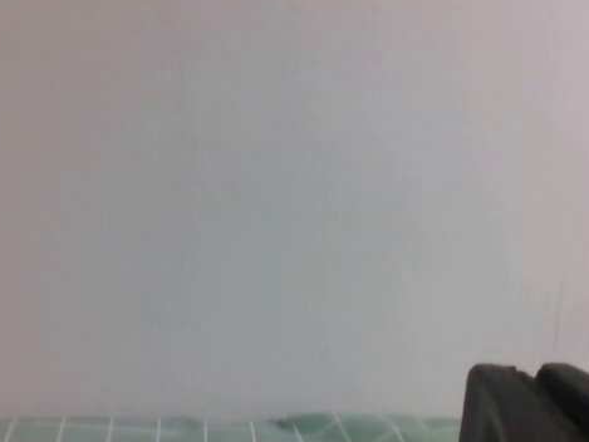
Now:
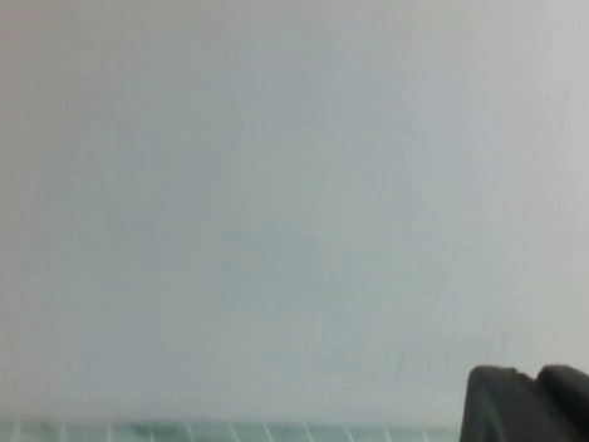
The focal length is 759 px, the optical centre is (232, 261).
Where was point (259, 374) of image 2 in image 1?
[406, 361]
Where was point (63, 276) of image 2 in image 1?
[200, 254]
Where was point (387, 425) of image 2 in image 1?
hidden
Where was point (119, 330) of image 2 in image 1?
[257, 312]
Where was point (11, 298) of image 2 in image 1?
[152, 279]
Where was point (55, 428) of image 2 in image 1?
[198, 426]
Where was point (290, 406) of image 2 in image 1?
[444, 399]
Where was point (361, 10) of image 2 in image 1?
out of view
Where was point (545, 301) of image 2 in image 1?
out of view
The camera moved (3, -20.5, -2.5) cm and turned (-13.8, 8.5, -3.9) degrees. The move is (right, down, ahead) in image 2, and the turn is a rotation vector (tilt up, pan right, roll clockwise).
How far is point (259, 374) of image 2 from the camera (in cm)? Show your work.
Same point in image 1: (406, 361)
Lens distortion: small
Corrected for the turn = (406, 361) rotated by (13.8, -8.5, 3.9) degrees = (289, 184)
Parallax in y = 184 - 374 = -190 px
Pixels from centre = 184 - 261 = -77 px
Depth = (focal length · move down - pixels from centre · move ahead) / parallax = (759 · (-20.5) - (-77) · (-2.5)) / (-190) = (-15559.5 - 192.5) / (-190) = -15752 / (-190) = 82.9 cm
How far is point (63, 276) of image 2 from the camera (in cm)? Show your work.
Same point in image 1: (200, 254)
Lens distortion: small
Corrected for the turn = (200, 254) rotated by (13.8, -8.5, 3.9) degrees = (89, 59)
Parallax in y = 59 - 276 = -217 px
Pixels from centre = 59 - 261 = -202 px
Depth = (focal length · move down - pixels from centre · move ahead) / parallax = (759 · (-20.5) - (-202) · (-2.5)) / (-217) = (-15559.5 - 505) / (-217) = -16064.5 / (-217) = 74.0 cm
